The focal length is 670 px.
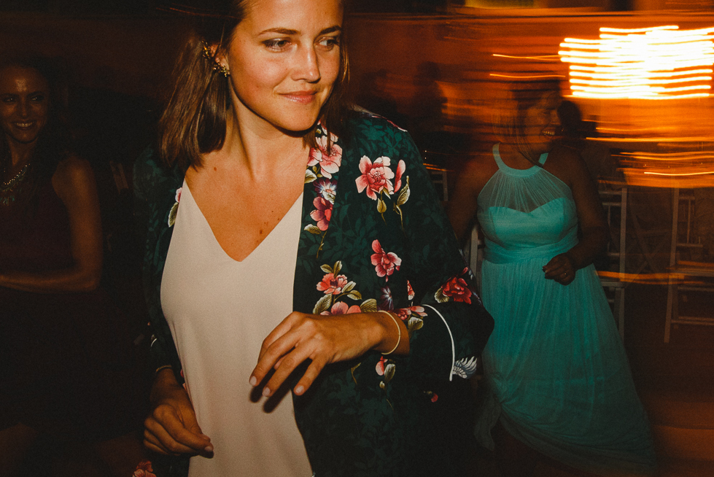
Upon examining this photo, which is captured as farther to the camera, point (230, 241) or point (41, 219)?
point (41, 219)

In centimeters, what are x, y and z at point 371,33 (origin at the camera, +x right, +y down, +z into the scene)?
(15, -194, 625)

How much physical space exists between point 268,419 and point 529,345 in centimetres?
210

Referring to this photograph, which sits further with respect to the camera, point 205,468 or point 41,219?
point 41,219

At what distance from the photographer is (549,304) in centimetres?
312

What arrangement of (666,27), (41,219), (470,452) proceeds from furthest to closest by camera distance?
(666,27) > (470,452) > (41,219)

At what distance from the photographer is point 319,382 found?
1.24 meters

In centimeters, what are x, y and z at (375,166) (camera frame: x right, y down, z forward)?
(4, -14, 129)

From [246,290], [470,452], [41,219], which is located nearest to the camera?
[246,290]

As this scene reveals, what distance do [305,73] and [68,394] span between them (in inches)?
66.1

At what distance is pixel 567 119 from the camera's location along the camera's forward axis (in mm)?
3980

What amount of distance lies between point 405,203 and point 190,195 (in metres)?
0.43

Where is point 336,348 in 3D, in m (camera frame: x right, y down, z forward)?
(-0.03, 0.18, 1.11)

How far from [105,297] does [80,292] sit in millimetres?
97

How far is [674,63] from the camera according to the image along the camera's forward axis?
5829 mm

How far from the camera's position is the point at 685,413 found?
421cm

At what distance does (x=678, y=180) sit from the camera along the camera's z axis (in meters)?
6.02

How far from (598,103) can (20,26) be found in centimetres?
541

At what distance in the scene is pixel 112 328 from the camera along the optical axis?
246cm

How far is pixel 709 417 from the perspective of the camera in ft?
13.6

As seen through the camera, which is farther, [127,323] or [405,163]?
[127,323]

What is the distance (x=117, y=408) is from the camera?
242 centimetres

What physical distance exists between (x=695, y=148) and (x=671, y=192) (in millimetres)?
571
